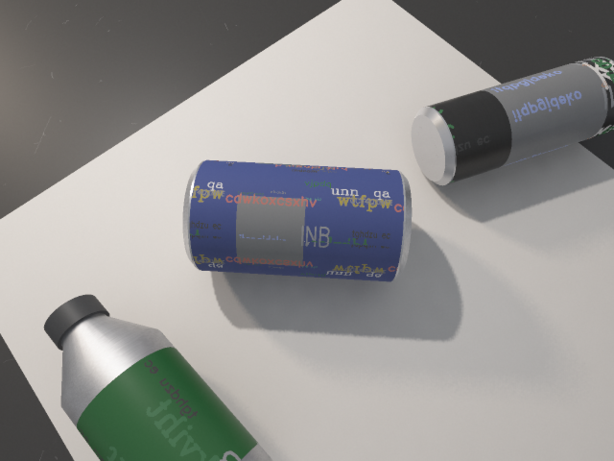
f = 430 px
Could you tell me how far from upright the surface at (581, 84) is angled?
85 degrees
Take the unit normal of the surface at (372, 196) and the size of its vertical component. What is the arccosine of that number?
4 degrees
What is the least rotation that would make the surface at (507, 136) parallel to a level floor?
44 degrees
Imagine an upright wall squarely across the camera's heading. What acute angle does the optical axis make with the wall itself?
23 degrees
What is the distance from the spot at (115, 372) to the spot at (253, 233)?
4 inches
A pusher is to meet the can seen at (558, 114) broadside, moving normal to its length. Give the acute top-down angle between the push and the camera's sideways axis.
71 degrees
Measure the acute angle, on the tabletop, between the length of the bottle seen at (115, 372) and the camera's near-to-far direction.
45 degrees
